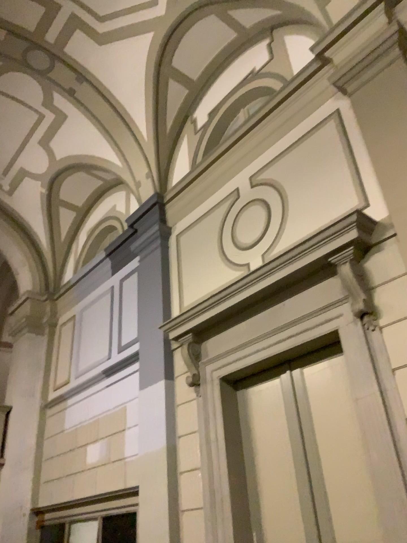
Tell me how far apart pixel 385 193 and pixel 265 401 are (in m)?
2.28

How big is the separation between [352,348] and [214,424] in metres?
1.72

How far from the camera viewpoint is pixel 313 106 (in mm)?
4875

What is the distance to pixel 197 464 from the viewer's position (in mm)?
4648

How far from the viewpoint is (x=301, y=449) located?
13.3 feet

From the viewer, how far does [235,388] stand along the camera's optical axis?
4.88 m

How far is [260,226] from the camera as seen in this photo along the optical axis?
4996 mm

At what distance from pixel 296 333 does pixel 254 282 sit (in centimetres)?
63

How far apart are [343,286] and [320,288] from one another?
0.26 meters

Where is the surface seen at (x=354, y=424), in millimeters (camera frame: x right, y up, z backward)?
(1241, -1296, -3715)

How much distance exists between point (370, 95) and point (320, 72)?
0.91 meters

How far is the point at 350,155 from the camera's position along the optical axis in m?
4.23

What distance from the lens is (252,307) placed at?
4.61 m

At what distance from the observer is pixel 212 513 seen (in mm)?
4305

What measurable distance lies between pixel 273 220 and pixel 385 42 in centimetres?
193

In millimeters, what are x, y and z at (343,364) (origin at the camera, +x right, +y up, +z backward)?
(1226, -860, -3949)

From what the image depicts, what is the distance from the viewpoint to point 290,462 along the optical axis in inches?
161

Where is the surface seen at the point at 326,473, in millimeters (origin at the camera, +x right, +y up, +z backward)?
(1031, -1723, -3775)
